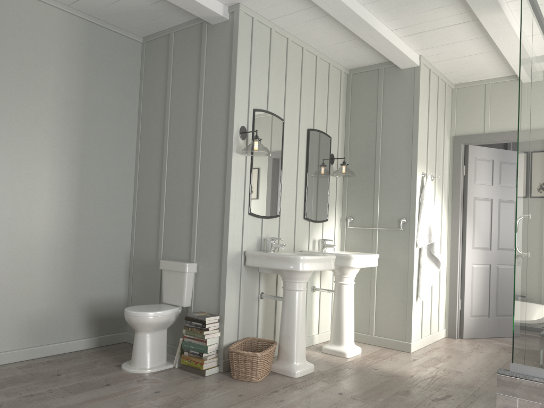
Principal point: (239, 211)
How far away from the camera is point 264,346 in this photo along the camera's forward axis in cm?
387

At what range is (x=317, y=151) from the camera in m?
4.45

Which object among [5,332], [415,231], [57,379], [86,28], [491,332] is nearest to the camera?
[57,379]

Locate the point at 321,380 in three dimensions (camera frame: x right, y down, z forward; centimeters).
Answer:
(59, 122, 341)

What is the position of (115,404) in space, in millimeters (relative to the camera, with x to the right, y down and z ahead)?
(-733, 1136, 2769)

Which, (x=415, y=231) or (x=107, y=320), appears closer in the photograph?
(x=107, y=320)

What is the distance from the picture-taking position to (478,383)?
11.5ft

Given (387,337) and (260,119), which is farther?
(387,337)

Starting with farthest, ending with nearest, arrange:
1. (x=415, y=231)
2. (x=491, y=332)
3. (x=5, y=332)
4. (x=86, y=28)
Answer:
(x=491, y=332)
(x=415, y=231)
(x=86, y=28)
(x=5, y=332)

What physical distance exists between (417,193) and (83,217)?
3013 mm

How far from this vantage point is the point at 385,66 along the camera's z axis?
4647mm

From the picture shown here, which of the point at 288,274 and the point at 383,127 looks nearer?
the point at 288,274

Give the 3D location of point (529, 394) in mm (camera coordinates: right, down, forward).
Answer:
(1309, 825, 2115)

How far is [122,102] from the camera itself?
164 inches

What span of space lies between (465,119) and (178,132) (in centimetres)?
322

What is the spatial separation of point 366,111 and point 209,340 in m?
2.82

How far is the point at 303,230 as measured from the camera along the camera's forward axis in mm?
4308

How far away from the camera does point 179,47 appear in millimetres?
4004

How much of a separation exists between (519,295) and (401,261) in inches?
88.8

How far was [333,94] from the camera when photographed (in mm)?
4696

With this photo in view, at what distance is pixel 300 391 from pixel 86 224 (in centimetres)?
216

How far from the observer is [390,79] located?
462cm

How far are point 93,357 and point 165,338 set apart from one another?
61cm
